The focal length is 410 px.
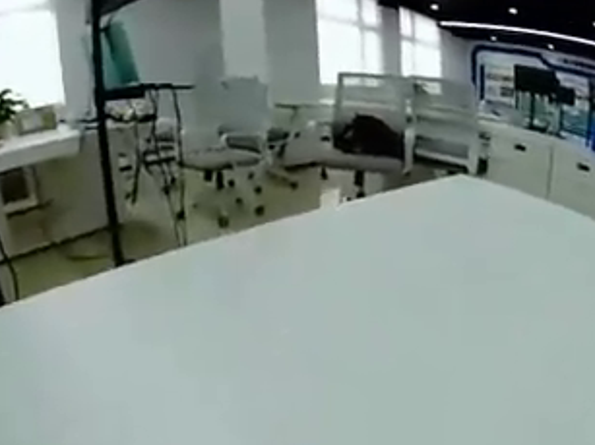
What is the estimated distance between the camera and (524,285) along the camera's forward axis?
32.3cm

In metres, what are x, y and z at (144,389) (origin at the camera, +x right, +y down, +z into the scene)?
(-0.075, 0.084, 0.183)

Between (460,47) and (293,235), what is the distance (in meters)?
7.989

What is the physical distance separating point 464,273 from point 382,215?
151 millimetres

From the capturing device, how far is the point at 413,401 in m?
0.189

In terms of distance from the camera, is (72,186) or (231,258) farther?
(72,186)

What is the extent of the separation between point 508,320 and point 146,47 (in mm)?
4690

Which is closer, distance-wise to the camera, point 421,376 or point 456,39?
point 421,376

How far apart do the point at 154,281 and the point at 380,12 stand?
6.549 metres

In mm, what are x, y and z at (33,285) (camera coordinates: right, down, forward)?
(-1388, 297, 1845)

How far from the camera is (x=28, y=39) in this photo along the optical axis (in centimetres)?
330.2

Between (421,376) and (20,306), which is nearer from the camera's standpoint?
(421,376)

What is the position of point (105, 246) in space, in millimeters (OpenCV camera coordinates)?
(-1186, 127, 2369)

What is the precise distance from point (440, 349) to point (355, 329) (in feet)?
0.181

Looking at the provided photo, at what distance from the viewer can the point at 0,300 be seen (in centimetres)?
42.8

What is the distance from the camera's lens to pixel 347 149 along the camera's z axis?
2.326 m

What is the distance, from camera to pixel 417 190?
599 mm

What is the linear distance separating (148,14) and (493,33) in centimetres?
571.4

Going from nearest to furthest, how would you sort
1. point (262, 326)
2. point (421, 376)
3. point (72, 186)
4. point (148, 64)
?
point (421, 376), point (262, 326), point (72, 186), point (148, 64)

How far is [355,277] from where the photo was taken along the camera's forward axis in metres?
0.316

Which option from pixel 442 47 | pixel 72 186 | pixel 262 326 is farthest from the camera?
pixel 442 47

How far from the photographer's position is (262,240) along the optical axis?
0.381 m

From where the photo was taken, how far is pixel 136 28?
399.4cm
